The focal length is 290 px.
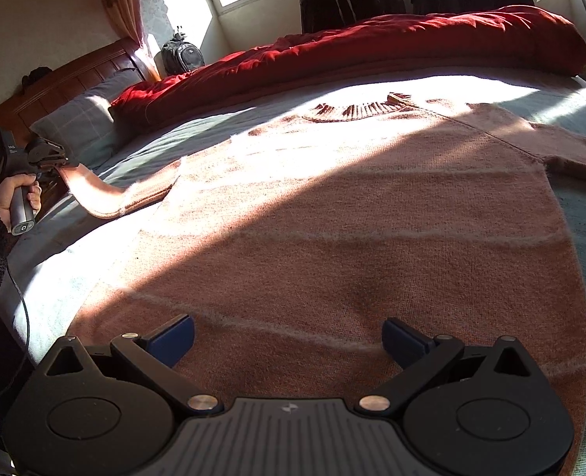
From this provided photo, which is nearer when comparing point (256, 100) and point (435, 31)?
point (435, 31)

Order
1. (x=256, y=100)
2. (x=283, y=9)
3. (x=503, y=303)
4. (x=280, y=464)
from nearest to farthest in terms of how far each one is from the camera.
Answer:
1. (x=280, y=464)
2. (x=503, y=303)
3. (x=256, y=100)
4. (x=283, y=9)

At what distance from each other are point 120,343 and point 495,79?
0.715m

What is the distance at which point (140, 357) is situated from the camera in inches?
2.74

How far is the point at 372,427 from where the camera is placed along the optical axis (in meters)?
0.048

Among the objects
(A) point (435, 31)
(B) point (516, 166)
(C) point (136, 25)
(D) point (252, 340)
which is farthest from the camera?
(C) point (136, 25)

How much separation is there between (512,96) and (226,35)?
2615mm

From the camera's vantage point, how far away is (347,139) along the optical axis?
35.5cm

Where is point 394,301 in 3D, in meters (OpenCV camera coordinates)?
(0.061, 0.038, 0.166)

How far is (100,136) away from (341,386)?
51.63 inches

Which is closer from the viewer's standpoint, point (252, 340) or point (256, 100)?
point (252, 340)

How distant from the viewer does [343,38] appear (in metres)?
0.662

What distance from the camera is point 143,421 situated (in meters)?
0.045

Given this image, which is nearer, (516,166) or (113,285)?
(516,166)

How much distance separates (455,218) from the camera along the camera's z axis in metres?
0.197

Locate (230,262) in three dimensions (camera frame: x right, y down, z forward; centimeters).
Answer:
(-5.4, 2.1, 24.9)

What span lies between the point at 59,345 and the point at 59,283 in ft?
1.341

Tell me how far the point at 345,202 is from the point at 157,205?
0.302 m

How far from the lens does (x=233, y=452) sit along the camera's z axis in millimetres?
41

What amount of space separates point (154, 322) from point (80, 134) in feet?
3.775

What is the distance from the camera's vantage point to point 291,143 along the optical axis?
15.72 inches

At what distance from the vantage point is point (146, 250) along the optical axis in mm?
313

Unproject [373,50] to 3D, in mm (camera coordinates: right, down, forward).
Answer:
(208, -486, 622)
